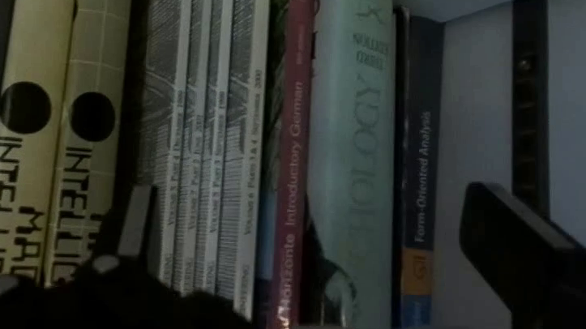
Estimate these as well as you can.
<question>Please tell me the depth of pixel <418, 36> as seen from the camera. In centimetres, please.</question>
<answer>34.1 cm</answer>
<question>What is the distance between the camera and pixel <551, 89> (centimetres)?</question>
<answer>30.0 cm</answer>
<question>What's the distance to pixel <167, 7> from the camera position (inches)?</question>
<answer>10.6 in</answer>
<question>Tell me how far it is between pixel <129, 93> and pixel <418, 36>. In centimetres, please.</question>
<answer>17.4 cm</answer>
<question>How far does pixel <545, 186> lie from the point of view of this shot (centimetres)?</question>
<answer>29.3 cm</answer>
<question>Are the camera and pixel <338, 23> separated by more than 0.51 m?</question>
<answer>nope</answer>
